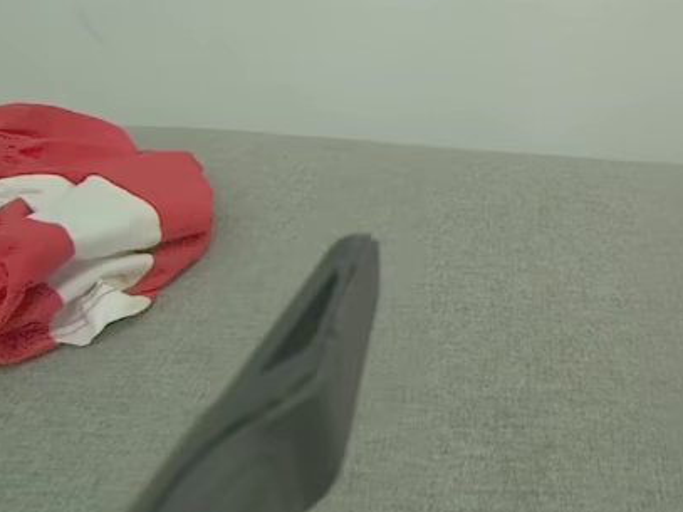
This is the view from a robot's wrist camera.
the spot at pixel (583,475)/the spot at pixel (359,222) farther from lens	the spot at pixel (359,222)
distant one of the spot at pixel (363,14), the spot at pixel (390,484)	the spot at pixel (363,14)
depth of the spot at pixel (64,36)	27.6 in
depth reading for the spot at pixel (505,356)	12.0 in
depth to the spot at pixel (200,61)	27.1 in
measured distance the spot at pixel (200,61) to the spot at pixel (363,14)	5.4 in
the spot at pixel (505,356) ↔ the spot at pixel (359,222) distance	5.0 in
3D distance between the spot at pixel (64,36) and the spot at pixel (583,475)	23.1 in
